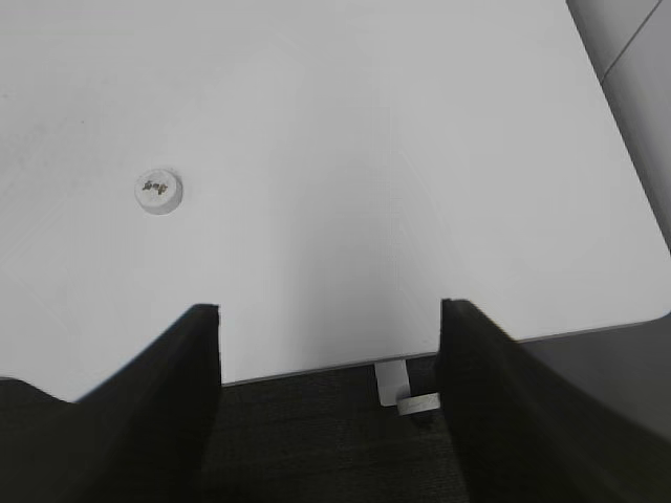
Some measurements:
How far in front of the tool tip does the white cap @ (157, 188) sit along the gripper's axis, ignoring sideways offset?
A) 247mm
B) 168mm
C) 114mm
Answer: A
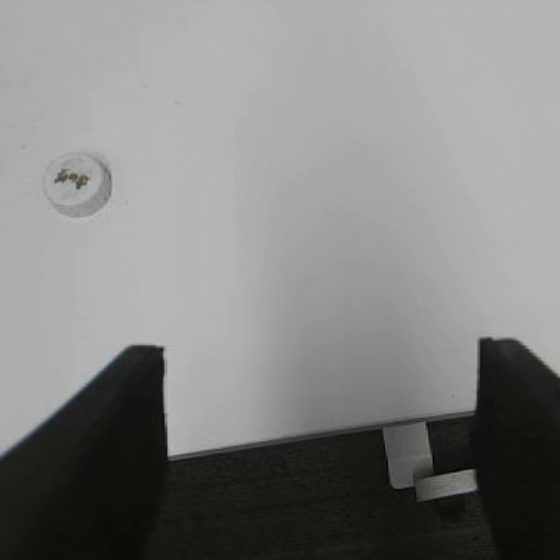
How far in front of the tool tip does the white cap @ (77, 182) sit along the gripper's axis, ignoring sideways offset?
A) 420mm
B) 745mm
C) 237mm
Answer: C
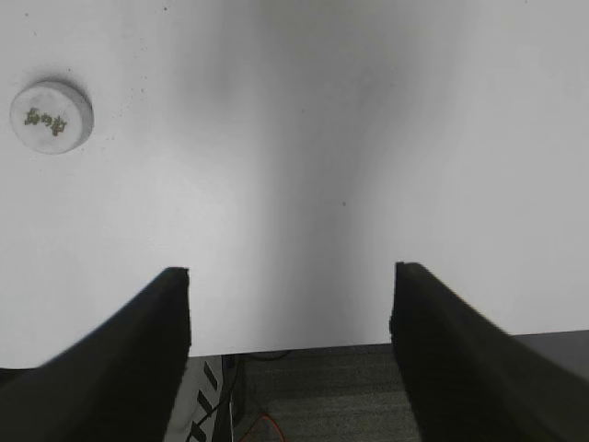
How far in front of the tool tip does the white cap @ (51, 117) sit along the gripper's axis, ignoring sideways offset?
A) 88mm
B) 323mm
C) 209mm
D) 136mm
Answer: A
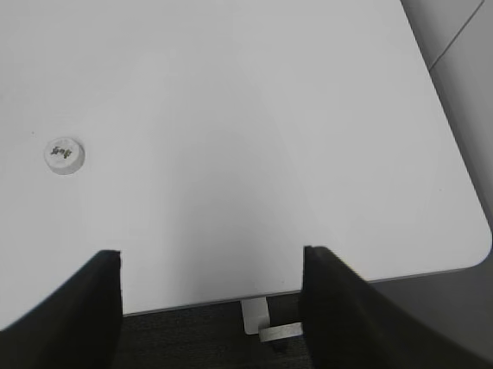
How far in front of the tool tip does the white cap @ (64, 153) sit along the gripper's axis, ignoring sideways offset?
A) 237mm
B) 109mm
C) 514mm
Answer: A
